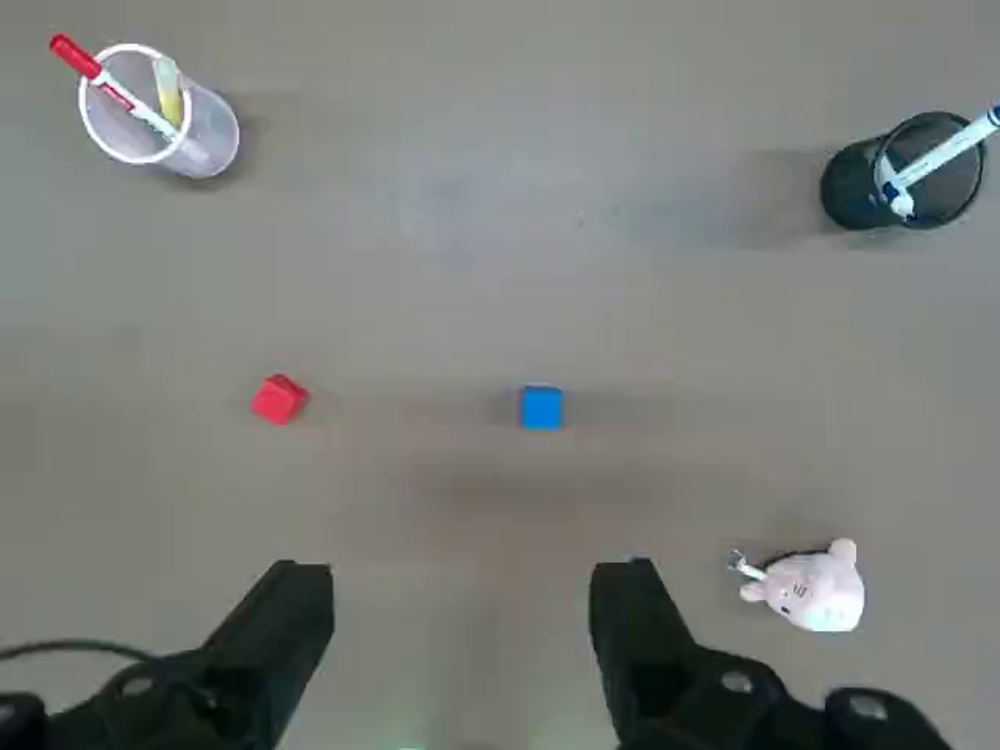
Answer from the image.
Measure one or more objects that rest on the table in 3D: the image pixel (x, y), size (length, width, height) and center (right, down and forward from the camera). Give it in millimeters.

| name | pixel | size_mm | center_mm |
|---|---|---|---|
| white mesh pen holder | [135, 103] | [86, 83, 134] | [-284, -218, 510] |
| pink plush toy | [816, 591] | [121, 63, 72] | [307, 212, 600] |
| red cube | [278, 399] | [41, 40, 35] | [-214, 24, 598] |
| blue cube | [541, 405] | [39, 38, 34] | [40, 30, 594] |

